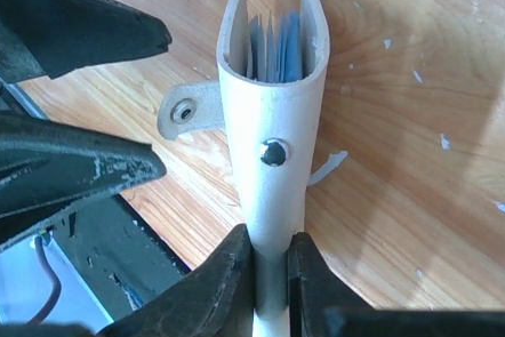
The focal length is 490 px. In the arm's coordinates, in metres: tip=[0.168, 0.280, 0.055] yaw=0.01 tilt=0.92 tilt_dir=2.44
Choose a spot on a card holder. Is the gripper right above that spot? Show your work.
Card holder: pixel (275, 129)
Spot straight below the gripper: (357, 200)
Offset right in the image ≈ 0.024 m (measured in the arm's xy plane; from this camera angle, the point appears left of the landing spot)
Offset up in the image ≈ 0.041 m
Image right, in the arm's axes = (cos(yaw), sin(yaw)) = (cos(0.01), sin(0.01)) = (1.000, 0.010)
Image up, in the arm's axes = (-sin(yaw), cos(yaw)) = (-0.010, 1.000)
Move = offset right × image right + offset up × image up = 0.024 × (1.000, 0.010) + 0.041 × (-0.010, 1.000) = (0.024, 0.041) m
Goal = tip + move = (0.168, 0.280) + (0.024, 0.041) = (0.192, 0.321) m
Length of the move = √(0.024² + 0.041²) = 0.048 m
Lined up (within 0.02 m)? 0.048 ≥ 0.02, so no
